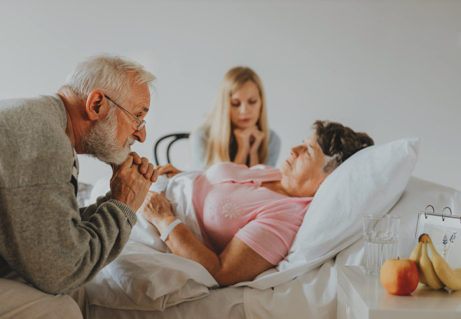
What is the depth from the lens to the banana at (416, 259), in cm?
101.3
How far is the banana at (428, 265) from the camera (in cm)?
98.9
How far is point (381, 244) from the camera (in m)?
1.109
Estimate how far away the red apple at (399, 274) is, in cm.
94.6
